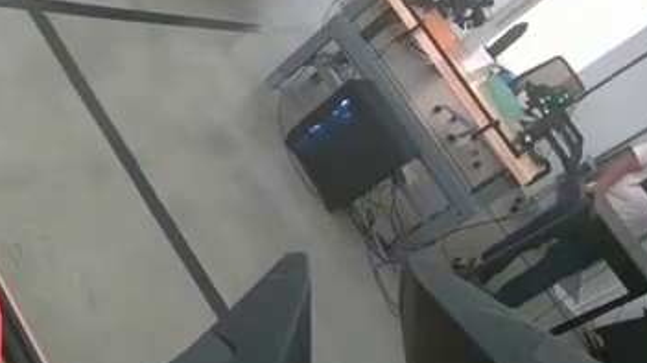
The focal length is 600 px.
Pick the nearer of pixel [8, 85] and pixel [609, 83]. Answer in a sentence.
Pixel [8, 85] is closer to the camera.
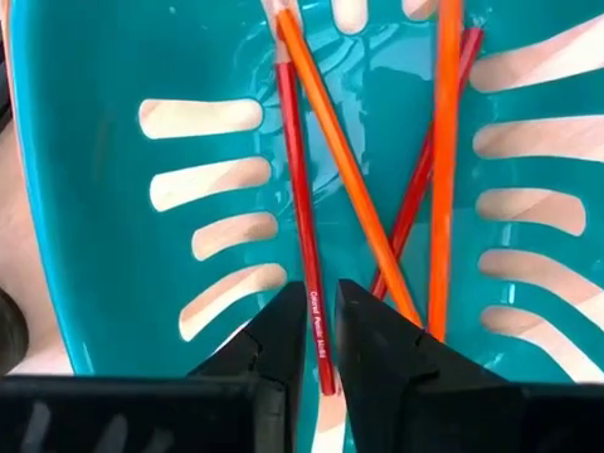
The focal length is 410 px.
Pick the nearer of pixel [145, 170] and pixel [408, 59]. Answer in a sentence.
Pixel [145, 170] is closer to the camera.
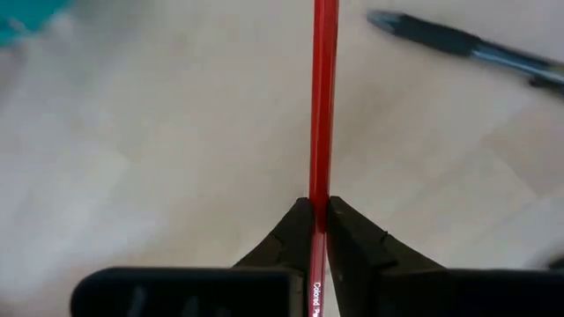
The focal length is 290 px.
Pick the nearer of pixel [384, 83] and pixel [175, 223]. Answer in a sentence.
Pixel [384, 83] is closer to the camera.
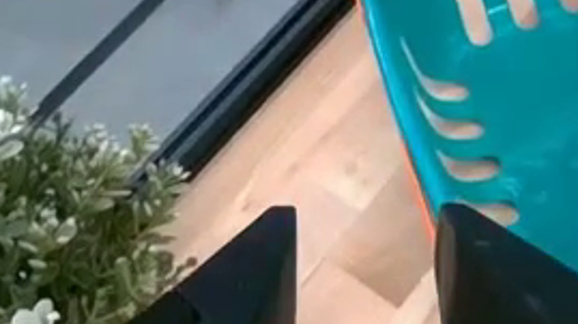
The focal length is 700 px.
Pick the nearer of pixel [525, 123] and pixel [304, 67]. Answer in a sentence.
Pixel [525, 123] is closer to the camera.
